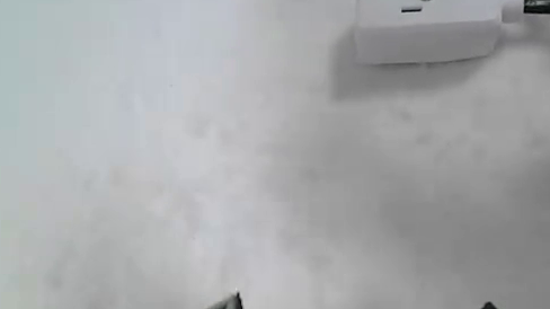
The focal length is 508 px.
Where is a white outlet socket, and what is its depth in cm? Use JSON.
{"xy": [430, 12], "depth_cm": 17.5}
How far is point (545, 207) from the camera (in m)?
0.163
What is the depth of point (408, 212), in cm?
17.5
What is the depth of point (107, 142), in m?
0.227
